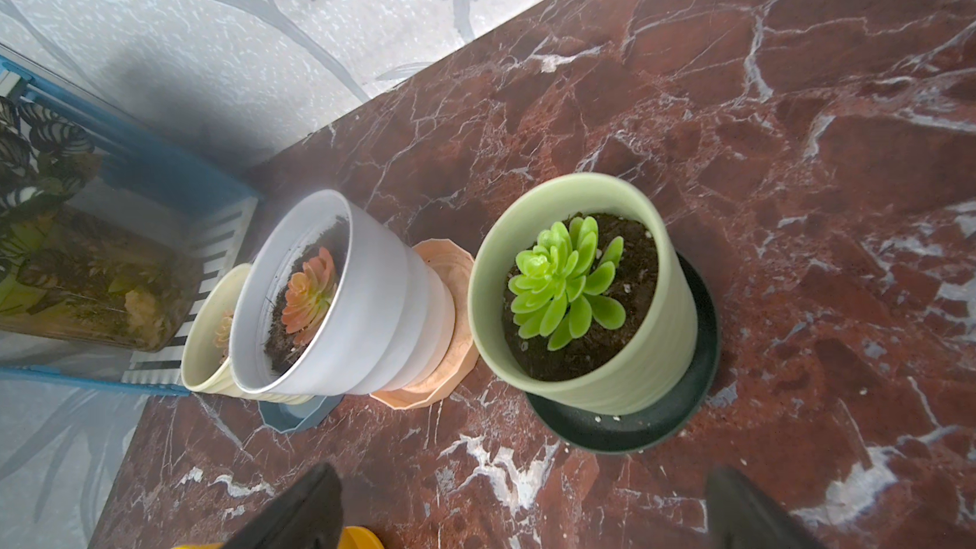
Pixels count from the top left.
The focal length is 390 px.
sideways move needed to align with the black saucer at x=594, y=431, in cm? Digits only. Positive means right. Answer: 4.3
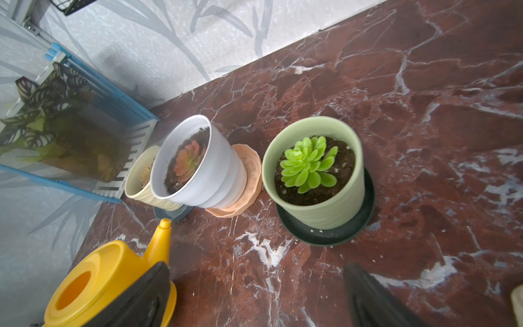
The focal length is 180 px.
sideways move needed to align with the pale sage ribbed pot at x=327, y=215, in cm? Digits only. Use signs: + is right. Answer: 7.0
